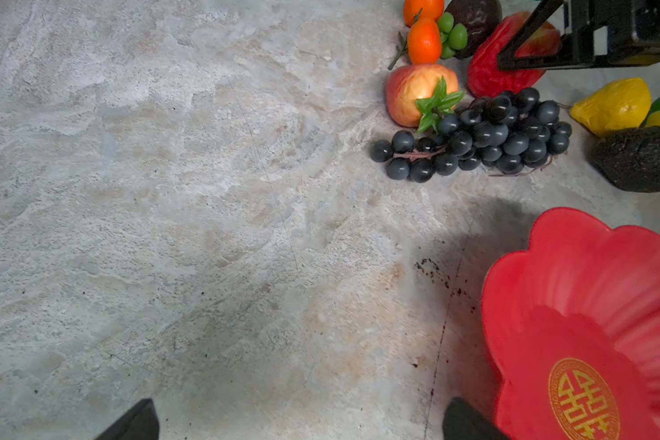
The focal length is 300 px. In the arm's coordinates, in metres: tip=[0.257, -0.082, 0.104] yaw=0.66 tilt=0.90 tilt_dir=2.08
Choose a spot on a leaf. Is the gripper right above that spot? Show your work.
Leaf: at (438, 103)
Where the gripper would land: (266, 399)
Gap right in the picture ≈ 0.133 m
Gap up in the picture ≈ 0.212 m
Picture right, in the arm's axes = (cos(yaw), sin(yaw)) = (cos(0.66), sin(0.66)) = (0.790, 0.613)
Picture up, in the arm's axes = (-sin(yaw), cos(yaw)) = (-0.613, 0.790)
Move = gap right · picture right + gap up · picture up = 0.133 · (0.790, 0.613) + 0.212 · (-0.613, 0.790) = (-0.025, 0.249) m
Goal = tip + move = (0.257, -0.082) + (-0.025, 0.249) = (0.232, 0.167) m
Length of the move = √((-0.025)² + 0.249²) = 0.250 m
Lined up (within 0.02 m)? 0.250 ≥ 0.02, so no
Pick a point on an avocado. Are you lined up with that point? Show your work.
Avocado: at (643, 158)
Where the gripper would land: (266, 399)
Gap right in the picture ≈ 0.362 m
Gap up in the picture ≈ 0.197 m
Picture right, in the arm's axes = (cos(yaw), sin(yaw)) = (cos(0.66), sin(0.66)) = (0.790, 0.613)
Picture up, in the arm's axes = (-sin(yaw), cos(yaw)) = (-0.613, 0.790)
Move = gap right · picture right + gap up · picture up = 0.362 · (0.790, 0.613) + 0.197 · (-0.613, 0.790) = (0.165, 0.378) m
Goal = tip + move = (0.257, -0.082) + (0.165, 0.378) = (0.422, 0.296) m
Length of the move = √(0.165² + 0.378²) = 0.412 m
Lined up (within 0.02 m)? 0.412 ≥ 0.02, so no
